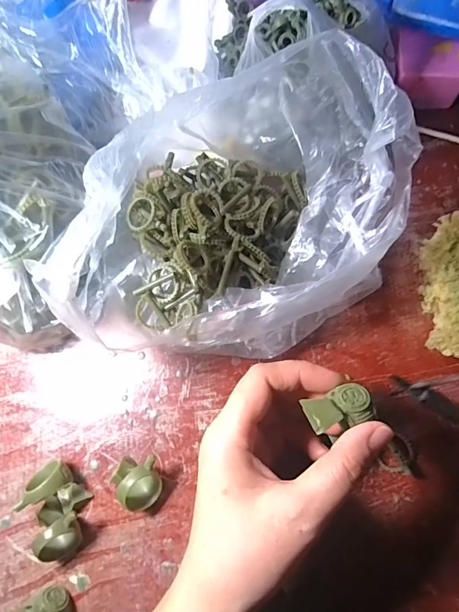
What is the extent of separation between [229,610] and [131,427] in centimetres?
13.0

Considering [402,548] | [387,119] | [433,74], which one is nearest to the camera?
[387,119]

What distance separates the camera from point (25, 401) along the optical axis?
11.17 inches

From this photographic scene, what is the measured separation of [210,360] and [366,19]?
244 mm

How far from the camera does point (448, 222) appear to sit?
267 mm

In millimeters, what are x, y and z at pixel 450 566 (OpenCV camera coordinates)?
(135, 159, 240)

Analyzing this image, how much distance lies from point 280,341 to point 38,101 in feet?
0.74

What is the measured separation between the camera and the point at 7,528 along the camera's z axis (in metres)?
0.26

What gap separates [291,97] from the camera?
9.94 inches

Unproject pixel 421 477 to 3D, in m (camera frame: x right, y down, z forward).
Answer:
(0.125, 0.111, 0.255)

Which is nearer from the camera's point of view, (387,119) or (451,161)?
(387,119)

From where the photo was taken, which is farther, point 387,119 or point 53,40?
point 53,40

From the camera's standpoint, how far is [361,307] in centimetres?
28.8

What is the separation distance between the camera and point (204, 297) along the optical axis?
26.6 centimetres

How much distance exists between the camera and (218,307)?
259 millimetres

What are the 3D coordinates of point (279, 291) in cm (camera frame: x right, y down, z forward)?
(3.1, -0.9, 24.6)

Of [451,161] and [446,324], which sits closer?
[446,324]

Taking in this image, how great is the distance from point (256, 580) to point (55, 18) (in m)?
0.37

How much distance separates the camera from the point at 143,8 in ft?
1.23

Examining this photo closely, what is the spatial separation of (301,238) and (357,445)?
0.13 metres

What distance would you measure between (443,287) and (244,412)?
0.523 ft

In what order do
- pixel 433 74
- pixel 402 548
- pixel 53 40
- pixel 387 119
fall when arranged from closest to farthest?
pixel 387 119, pixel 402 548, pixel 53 40, pixel 433 74

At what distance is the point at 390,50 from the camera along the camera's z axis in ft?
0.91
